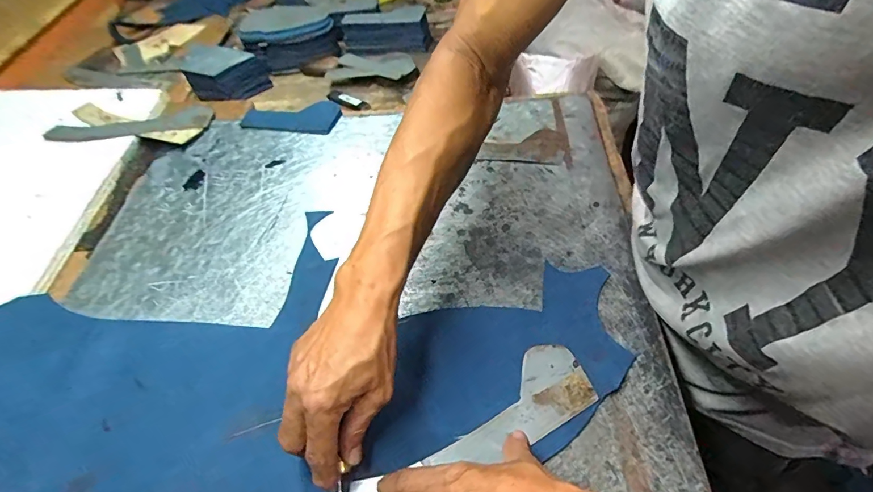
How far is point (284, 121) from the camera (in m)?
0.647
